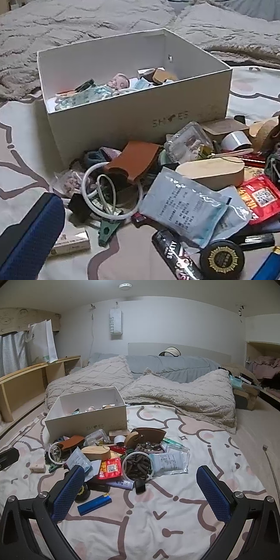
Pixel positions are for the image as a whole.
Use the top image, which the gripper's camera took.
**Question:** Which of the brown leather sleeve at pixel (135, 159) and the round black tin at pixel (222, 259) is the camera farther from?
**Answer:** the brown leather sleeve

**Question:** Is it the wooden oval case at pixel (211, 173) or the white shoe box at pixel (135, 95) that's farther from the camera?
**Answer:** the white shoe box

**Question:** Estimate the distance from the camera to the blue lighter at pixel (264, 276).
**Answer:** roughly 24.9 cm

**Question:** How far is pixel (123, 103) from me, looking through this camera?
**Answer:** roughly 38.7 cm

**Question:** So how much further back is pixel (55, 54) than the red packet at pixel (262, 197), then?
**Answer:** roughly 24.1 cm

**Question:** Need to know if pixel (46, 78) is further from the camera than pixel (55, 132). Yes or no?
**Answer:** yes

